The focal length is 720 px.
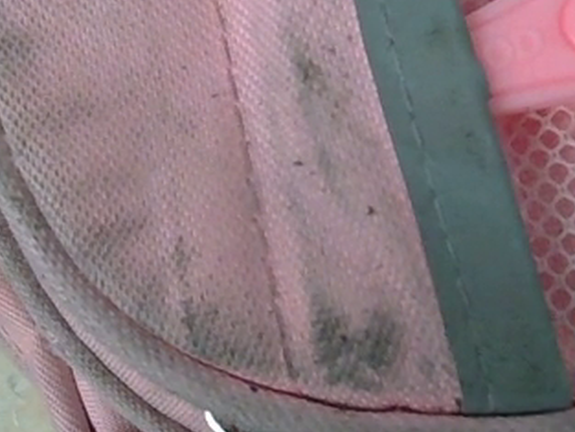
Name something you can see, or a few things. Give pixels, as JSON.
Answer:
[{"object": "grey strip", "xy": [430, 94]}]

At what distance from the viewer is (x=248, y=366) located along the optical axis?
4.05 inches

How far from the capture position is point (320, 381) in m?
0.101

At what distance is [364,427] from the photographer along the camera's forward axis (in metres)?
0.096

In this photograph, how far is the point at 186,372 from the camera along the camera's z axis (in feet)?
0.337

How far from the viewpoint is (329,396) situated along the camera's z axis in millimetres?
100

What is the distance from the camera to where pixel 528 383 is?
94mm

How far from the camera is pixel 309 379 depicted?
10.1 centimetres

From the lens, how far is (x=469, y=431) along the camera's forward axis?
94 mm
